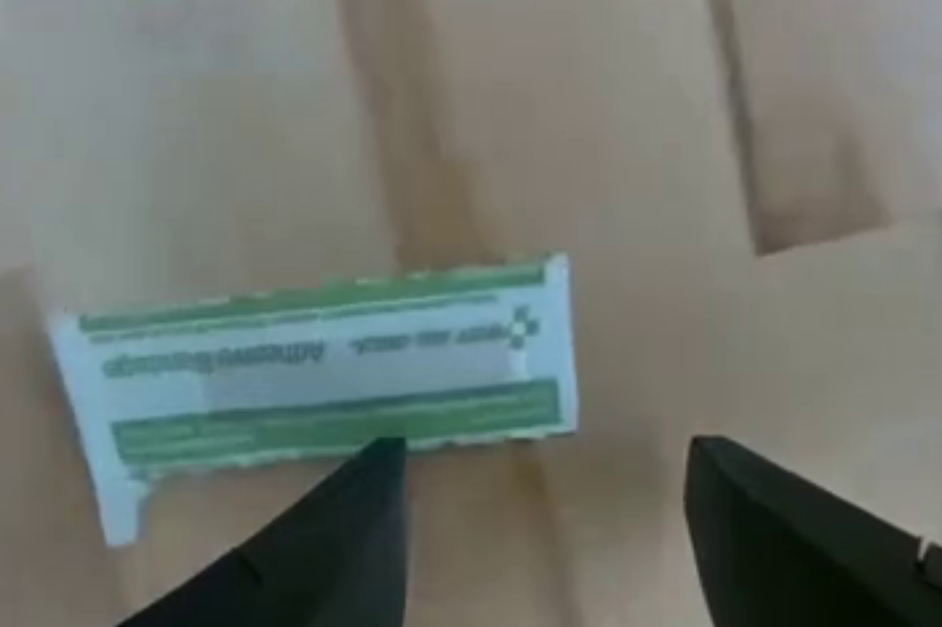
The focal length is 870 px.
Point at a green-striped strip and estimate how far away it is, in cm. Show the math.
Pixel: (316, 382)
Edge pixels: (79, 431), (575, 371)
Size in pixels = √((575 − 79)² + (431 − 371)²) = 500 px
Physical size ≈ 6.1 cm
Distance from the camera = focal length × physical size / size in pixels = 870 × 6.1 / 500 = 10.6 cm
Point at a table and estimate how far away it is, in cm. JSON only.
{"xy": [919, 78], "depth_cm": 10.9}
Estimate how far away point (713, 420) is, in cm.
11.4
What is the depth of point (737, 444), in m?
0.105
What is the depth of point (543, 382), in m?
0.109
